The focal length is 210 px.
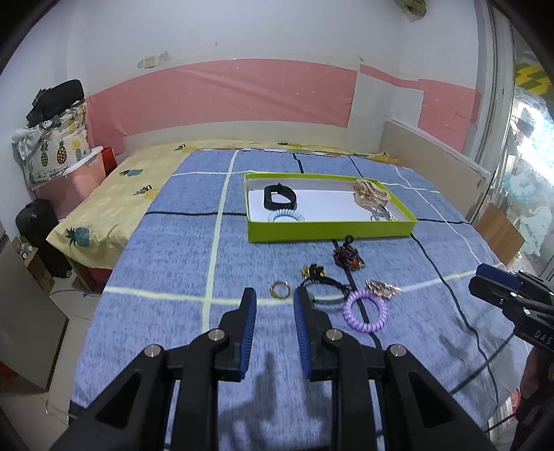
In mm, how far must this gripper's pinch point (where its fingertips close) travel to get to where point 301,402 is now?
99

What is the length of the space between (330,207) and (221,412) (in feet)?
1.10

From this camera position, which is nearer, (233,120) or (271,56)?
(271,56)

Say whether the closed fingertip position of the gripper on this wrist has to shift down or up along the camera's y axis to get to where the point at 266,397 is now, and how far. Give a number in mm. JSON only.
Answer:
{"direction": "down", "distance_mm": 92}

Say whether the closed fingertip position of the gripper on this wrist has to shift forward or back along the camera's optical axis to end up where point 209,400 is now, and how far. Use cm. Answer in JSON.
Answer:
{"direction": "back", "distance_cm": 8.4}

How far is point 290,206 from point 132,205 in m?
0.79

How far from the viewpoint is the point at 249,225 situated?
25.9cm

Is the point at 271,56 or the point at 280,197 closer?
the point at 280,197

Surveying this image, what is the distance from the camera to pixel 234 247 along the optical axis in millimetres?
269

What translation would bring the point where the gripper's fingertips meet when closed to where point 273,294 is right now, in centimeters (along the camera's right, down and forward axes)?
(-0.1, 2.4, 8.7)

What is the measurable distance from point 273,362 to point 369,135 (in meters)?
1.68

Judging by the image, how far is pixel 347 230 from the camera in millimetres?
284

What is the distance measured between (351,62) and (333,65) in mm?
147

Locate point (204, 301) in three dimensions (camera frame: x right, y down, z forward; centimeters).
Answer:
(-7.1, 6.5, 20.3)

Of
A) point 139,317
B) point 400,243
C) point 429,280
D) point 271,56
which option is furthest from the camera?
point 271,56

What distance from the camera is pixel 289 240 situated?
0.928 feet

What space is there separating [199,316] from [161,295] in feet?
0.17

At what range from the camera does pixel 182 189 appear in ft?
1.24

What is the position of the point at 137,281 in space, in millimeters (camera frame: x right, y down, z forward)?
(-159, 50, 209)

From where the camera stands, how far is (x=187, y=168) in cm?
45.1

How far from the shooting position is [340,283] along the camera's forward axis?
229 millimetres

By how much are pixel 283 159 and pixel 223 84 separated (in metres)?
1.09

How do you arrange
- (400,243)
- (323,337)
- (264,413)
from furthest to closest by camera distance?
(400,243), (264,413), (323,337)

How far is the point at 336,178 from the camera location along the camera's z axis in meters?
0.40

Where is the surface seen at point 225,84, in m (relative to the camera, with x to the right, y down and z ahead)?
(-0.327, -1.025, 1.127)

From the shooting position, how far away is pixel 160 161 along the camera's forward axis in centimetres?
115.7

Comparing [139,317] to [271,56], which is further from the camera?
[271,56]
